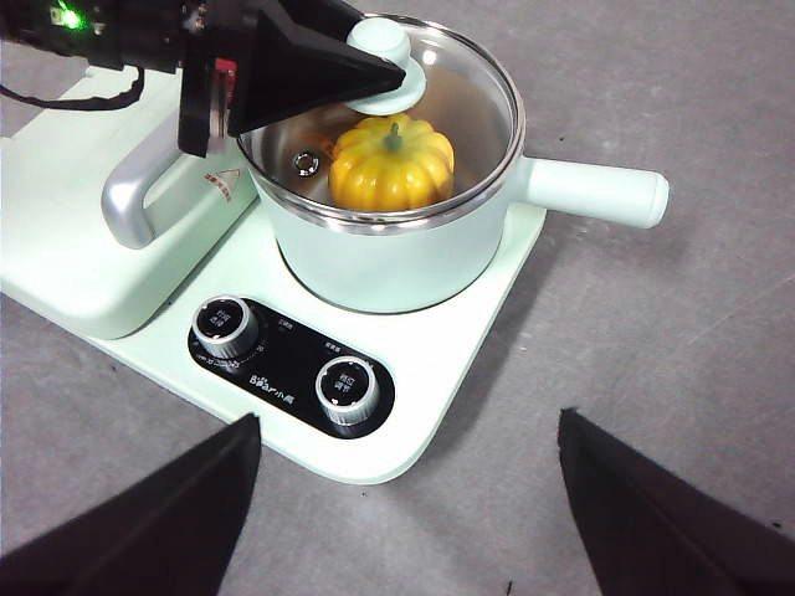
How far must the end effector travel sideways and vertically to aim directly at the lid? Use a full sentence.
The gripper is lined up with the lid once it moves 4.1 centimetres right and 7.1 centimetres up.
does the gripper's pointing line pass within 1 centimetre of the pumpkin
Nope
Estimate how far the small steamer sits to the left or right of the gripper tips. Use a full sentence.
Laterally, the small steamer lies away from the gripper tips by 0.5 centimetres left.
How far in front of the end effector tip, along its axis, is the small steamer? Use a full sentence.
Moving straight along its axis, the tool tip reaches the level of the small steamer after 17.6 centimetres.
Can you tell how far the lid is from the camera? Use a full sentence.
Relative to the camera, the lid sits at a depth of 32.3 centimetres.
